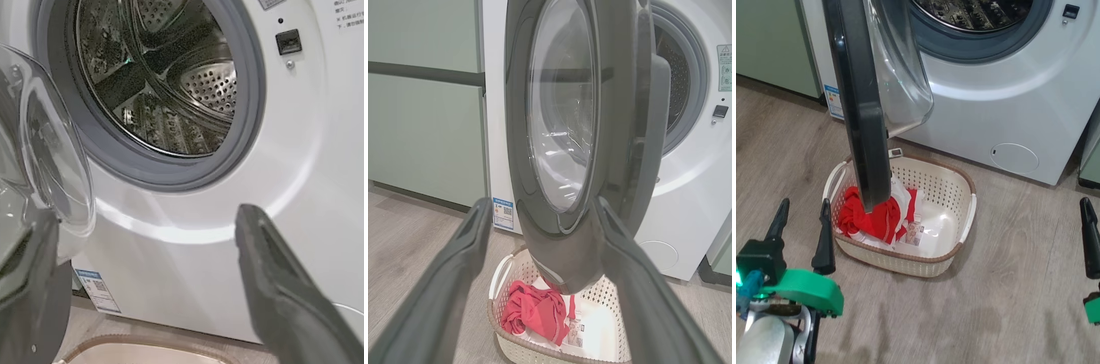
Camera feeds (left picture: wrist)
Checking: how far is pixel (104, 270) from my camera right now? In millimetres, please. 798 millimetres
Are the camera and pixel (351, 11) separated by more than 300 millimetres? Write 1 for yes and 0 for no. 1
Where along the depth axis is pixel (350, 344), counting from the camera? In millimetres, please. 72 millimetres
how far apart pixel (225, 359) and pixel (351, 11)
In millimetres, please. 409 millimetres
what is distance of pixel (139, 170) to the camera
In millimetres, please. 634 millimetres
